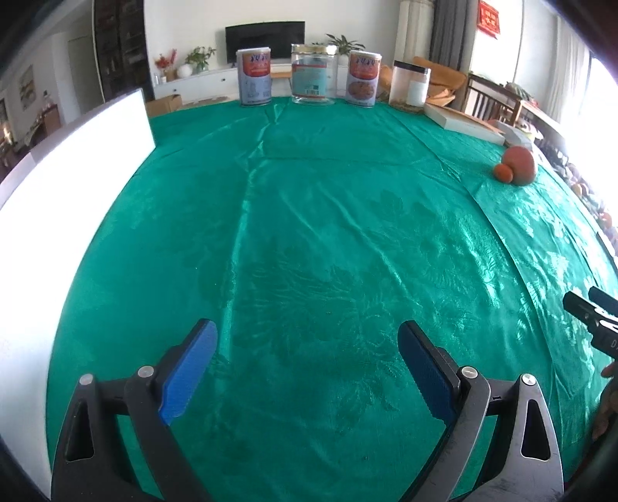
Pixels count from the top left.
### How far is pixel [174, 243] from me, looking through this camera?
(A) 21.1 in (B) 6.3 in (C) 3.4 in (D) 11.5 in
B

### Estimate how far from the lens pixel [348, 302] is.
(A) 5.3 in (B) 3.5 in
A

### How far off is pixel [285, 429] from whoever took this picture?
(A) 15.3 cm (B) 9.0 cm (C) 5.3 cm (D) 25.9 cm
B

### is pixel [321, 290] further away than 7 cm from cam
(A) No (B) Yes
B

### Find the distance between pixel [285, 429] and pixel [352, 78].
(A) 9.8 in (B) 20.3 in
B

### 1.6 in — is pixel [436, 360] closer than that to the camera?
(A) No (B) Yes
A

